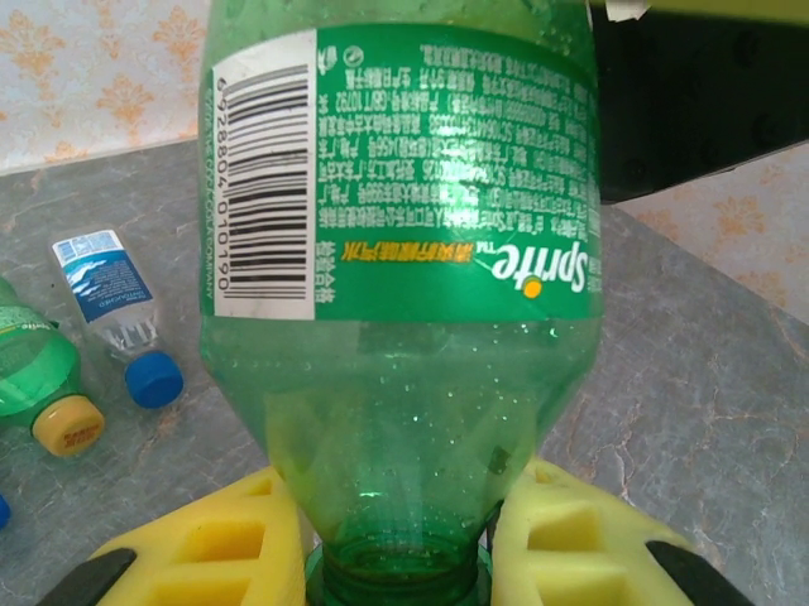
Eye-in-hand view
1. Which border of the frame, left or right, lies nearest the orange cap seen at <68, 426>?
left
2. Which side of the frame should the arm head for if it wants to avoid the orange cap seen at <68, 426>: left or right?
right
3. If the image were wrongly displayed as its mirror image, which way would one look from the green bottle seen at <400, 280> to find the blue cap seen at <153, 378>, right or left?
right
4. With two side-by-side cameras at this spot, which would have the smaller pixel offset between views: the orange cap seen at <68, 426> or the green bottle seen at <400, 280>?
the orange cap
